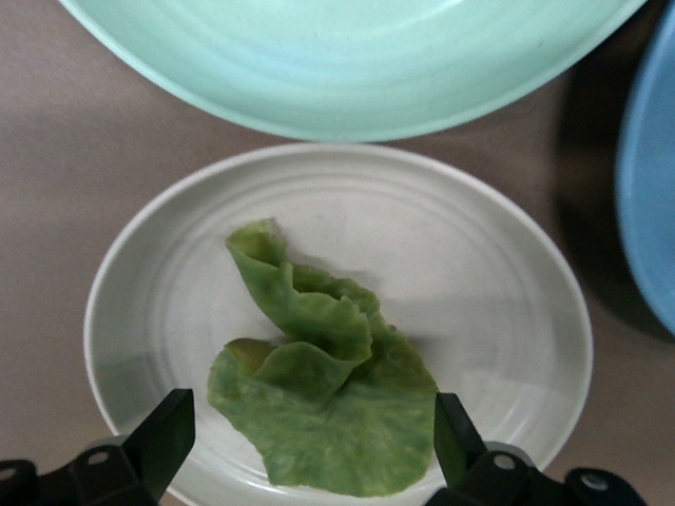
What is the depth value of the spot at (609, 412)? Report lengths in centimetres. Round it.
About 20 centimetres from the camera.

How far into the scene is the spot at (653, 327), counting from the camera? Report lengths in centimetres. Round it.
Its depth is about 18 centimetres.

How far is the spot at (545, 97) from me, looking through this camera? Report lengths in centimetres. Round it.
Depth: 14 centimetres.

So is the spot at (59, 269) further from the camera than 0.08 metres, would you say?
yep

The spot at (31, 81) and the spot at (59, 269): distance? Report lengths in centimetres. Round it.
About 8 centimetres apart.

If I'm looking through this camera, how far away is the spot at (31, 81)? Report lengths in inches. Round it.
Estimated at 6 inches.

